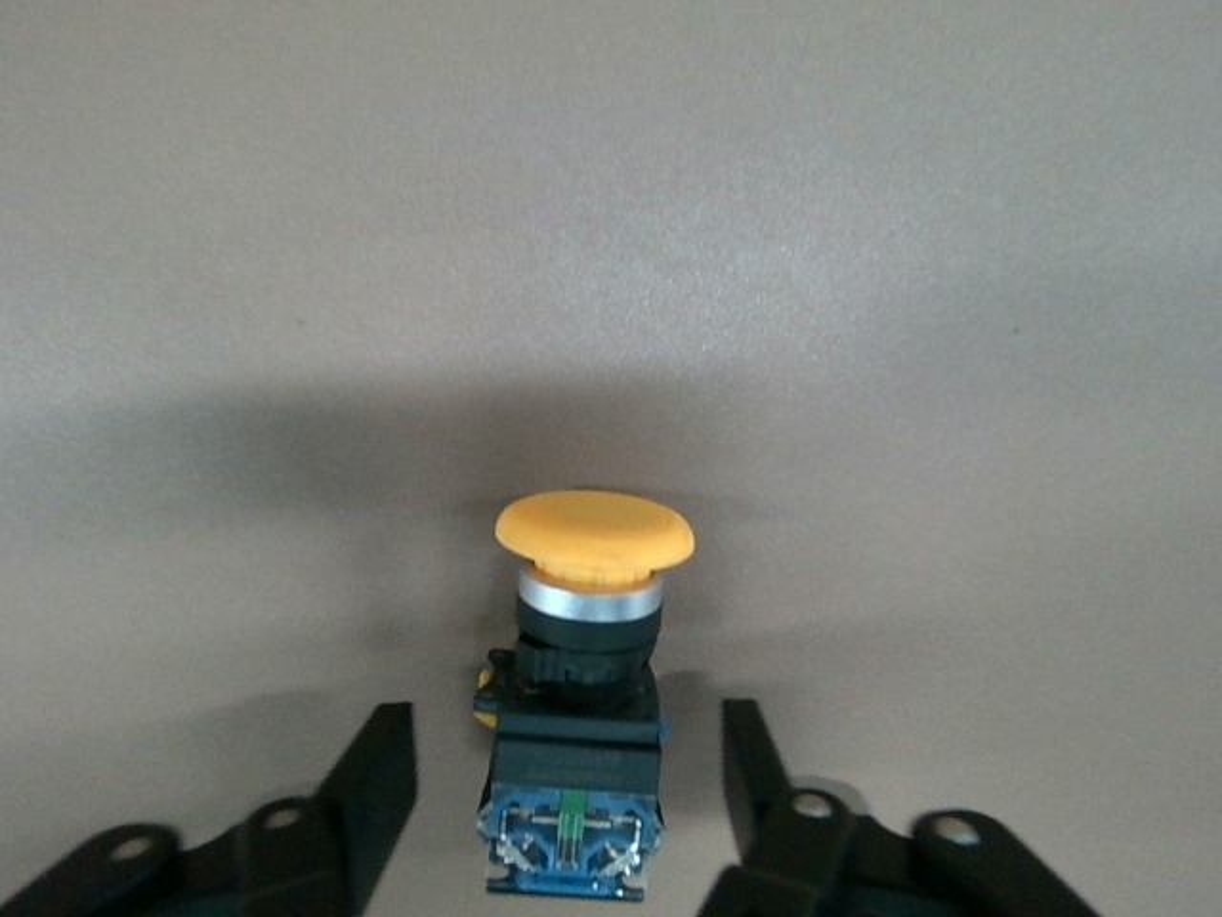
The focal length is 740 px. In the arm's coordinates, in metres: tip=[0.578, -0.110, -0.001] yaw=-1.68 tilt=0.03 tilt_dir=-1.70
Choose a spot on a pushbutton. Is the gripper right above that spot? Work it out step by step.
Pushbutton: pixel (583, 715)
Spot straight below the gripper: (566, 730)
Offset right in the image ≈ 0.004 m
Offset up in the image ≈ 0.013 m
Image right, in the arm's axes = (cos(yaw), sin(yaw)) = (cos(-1.68), sin(-1.68)) = (-0.109, -0.994)
Image up, in the arm's axes = (-sin(yaw), cos(yaw)) = (0.994, -0.109)
Move = offset right * image right + offset up * image up = 0.004 * (-0.109, -0.994) + 0.013 * (0.994, -0.109) = (0.012, -0.005) m
Target = tip + move = (0.578, -0.110) + (0.012, -0.005) = (0.590, -0.115) m
Distance to move = sqrt(0.012^2 + (-0.005)^2) = 0.013 m
Lined up (within 0.02 m)? 0.013 < 0.02, so yes
